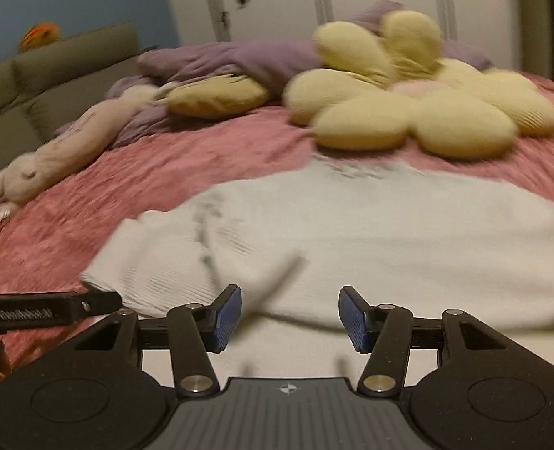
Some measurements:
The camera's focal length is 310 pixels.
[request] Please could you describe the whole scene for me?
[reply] A white long-sleeved garment is spread over a soft, reddish-pink surface that looks like a bed. Behind it are yellow puffy cushions, a bunched mauve cloth and a long pale pink stuffed item. The black gripper is visible along the bottom of the photo.
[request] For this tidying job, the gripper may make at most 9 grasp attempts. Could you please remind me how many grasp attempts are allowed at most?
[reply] At most 9 attempts.
[request] Checking: how far is the plush toy at (50,158) from the sweater at (388,246)? I need it in cm.
[reply] 82.0 cm
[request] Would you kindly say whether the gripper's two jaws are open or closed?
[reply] The jaws are open, with a clear gap between them.
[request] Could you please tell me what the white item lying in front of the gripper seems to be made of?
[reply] It seems to be made of soft fabric.
[request] please estimate depth for the spot at (319,32)
I need it in cm.
[reply] 56.3 cm
[request] what is distance of the sweater at (388,246) to the camera
I need it in cm.
[reply] 24.8 cm
[request] Along the viewing direction, how far away is the yellow flower-shaped cushion at (409,104)? I need it in cm.
[reply] 42.7 cm
